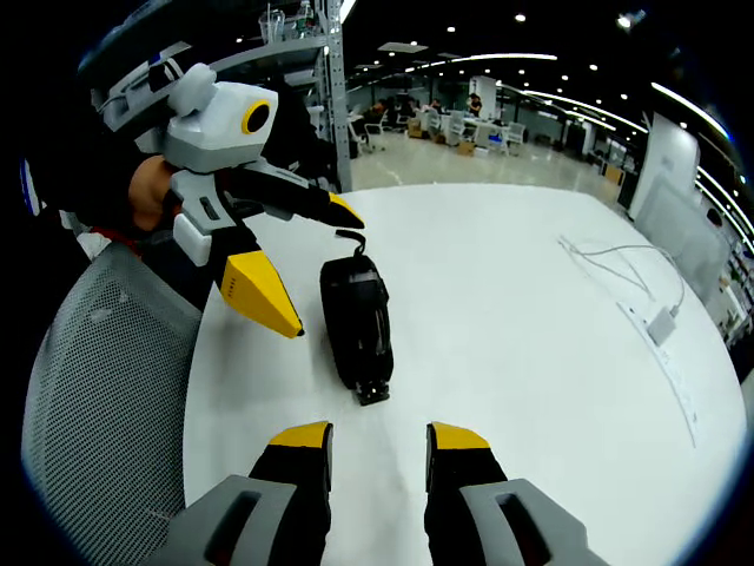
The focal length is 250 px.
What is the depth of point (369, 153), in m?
3.284
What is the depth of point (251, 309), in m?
0.102
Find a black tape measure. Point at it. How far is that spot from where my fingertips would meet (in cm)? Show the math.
Where the fingertips would meet: pixel (386, 413), depth ≈ 12.5 cm
Black tape measure: pixel (356, 322), depth ≈ 16.7 cm
Forward = object depth - fingertip depth = 16.7 - 12.5 = 4.2 cm
Right of the fingertips ≈ -1.9 cm
Down from the fingertips ≈ -4.7 cm
Total distance = √(forward² + right² + down²) = √(4.2² + (-1.9)² + (-4.7)²) = 6.6 cm
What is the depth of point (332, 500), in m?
0.131
